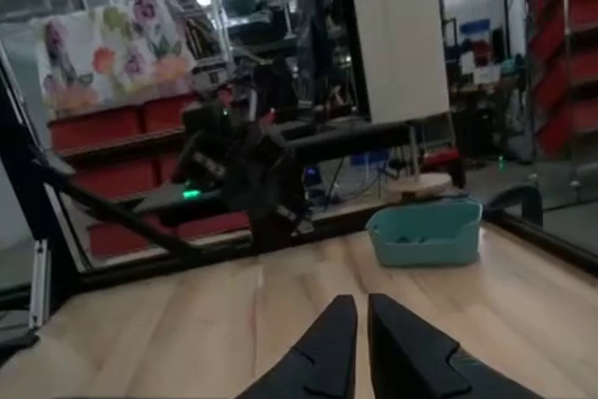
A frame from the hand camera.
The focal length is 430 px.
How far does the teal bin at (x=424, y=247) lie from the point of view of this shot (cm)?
The teal bin at (x=424, y=247) sits about 56.7 centimeters away.

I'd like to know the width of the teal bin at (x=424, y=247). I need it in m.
roughly 0.143 meters

